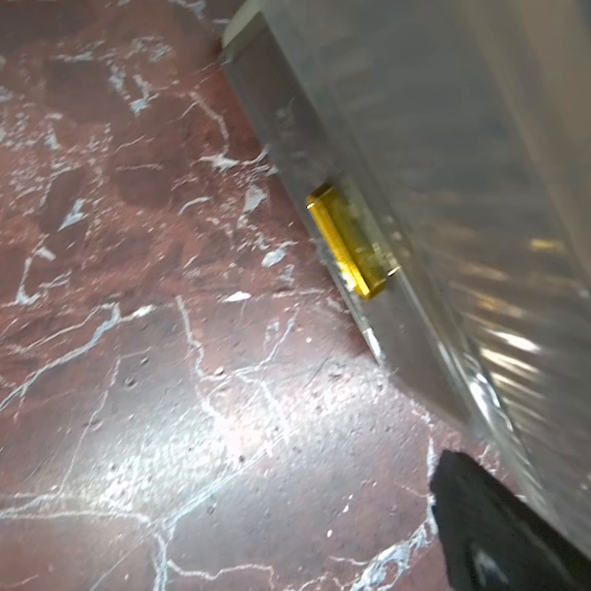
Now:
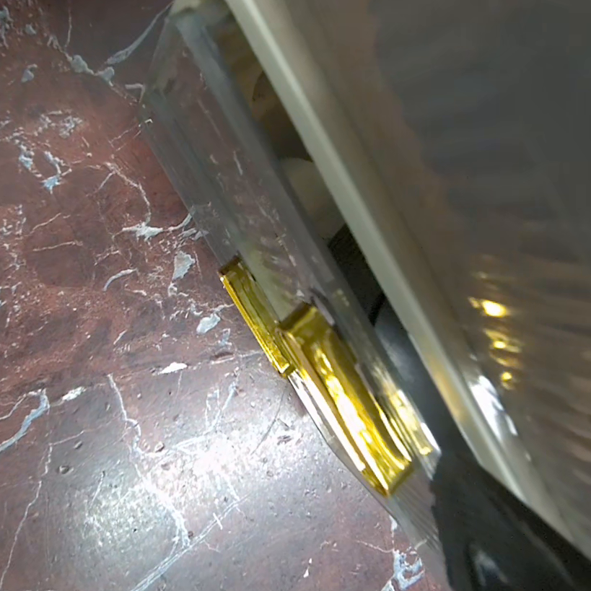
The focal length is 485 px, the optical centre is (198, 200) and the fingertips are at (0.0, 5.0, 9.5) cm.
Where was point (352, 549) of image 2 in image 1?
[390, 490]
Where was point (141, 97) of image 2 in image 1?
[229, 32]
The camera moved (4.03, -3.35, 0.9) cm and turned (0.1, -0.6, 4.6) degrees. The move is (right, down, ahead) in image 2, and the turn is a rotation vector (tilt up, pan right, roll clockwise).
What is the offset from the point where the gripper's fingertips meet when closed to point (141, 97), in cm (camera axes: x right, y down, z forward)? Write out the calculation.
In image 1: (229, 32)
Lens distortion: small
Without the rotation = (229, 32) rotated by (-0.1, 0.6, -4.6) degrees = (221, 31)
Parallax in x = 221 - 141 = 80 px
Pixels from centre = 221 - 198 = 23 px
Depth = (focal length * move right - pixels from centre * move ahead) / parallax = (485 * 4.03 - 23 * 0.9) / 80 = (1954.55 - 20.7) / 80 = 1933.85 / 80 = 24.2 cm
Right of the camera: about -2.9 cm
Down from the camera: about -4.8 cm
Offset = (right, down, depth) - fingertips = (-2.9, -4.8, 24.2) - (0.0, 5.0, 9.5) = (-2.9, -9.8, 14.7) cm
Would closing now pinch that exact spot? no
